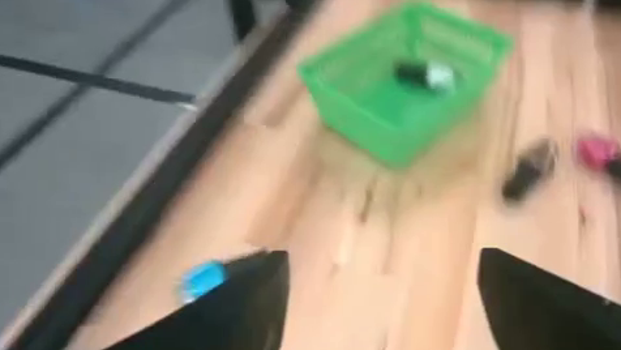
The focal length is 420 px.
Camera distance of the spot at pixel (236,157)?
The spot at pixel (236,157) is at a depth of 367 millimetres.
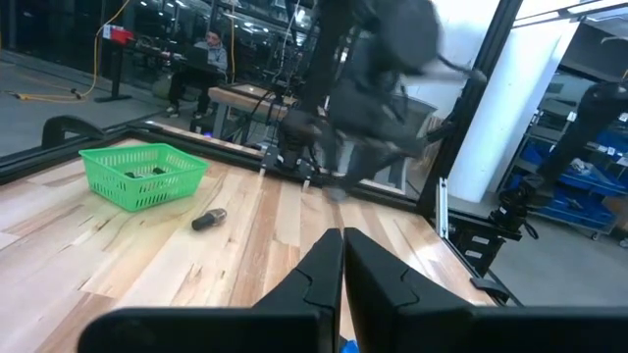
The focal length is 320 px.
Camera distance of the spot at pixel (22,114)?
The spot at pixel (22,114) is at a depth of 2890 millimetres.
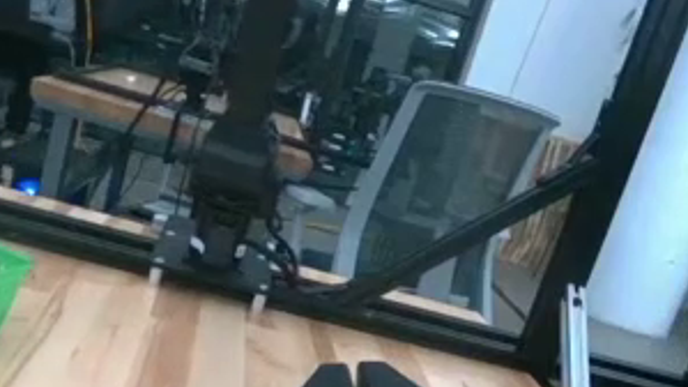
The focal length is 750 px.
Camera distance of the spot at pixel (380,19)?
The spot at pixel (380,19) is at a depth of 3819 millimetres.
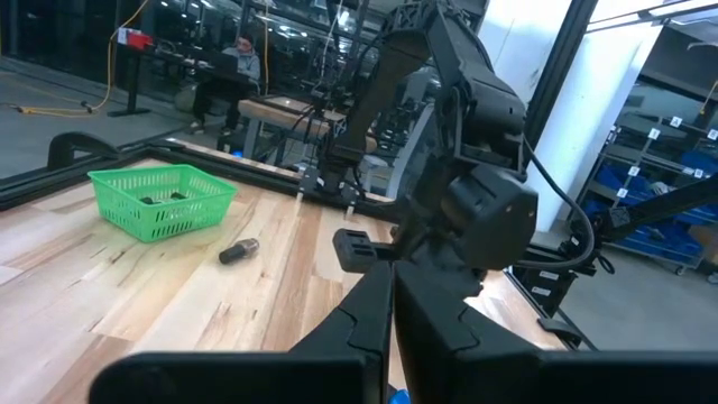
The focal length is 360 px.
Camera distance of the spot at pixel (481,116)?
The spot at pixel (481,116) is at a depth of 325 millimetres.
